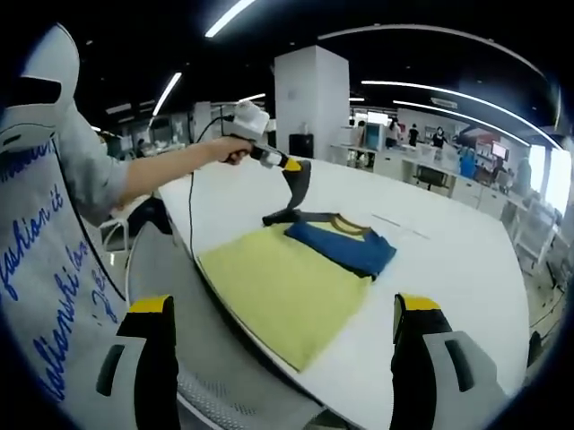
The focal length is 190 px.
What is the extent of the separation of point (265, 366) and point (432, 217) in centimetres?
79.4

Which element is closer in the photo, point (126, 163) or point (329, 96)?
point (126, 163)

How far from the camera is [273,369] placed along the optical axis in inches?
8.81

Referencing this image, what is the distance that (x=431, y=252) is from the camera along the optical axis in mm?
427

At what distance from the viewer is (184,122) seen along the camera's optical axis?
5.459 metres

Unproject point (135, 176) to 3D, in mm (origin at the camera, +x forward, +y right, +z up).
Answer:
(250, -256, 66)

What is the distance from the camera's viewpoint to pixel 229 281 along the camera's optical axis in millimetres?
377

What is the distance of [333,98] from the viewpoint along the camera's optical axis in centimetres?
278.6

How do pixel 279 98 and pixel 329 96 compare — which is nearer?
pixel 329 96

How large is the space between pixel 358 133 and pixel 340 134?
0.979 feet

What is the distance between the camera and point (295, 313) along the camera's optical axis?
0.308 m

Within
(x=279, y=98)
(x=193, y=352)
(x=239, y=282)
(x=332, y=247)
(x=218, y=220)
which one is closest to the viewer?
(x=193, y=352)

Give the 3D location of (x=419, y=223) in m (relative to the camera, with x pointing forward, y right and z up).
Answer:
(0.578, 0.507, -0.032)

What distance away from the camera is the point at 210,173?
1227 mm

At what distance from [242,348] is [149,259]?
231mm

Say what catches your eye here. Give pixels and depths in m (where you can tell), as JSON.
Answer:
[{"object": "yellow template", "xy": [282, 290], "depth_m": 0.358}, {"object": "blue garment", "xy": [346, 245], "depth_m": 0.484}, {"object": "grey sleeve", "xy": [300, 191], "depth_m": 0.457}, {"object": "grey chair", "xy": [165, 260]}, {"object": "white table", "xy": [448, 268]}]

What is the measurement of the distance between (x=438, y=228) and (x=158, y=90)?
259.05 inches

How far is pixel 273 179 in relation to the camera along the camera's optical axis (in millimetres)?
1029
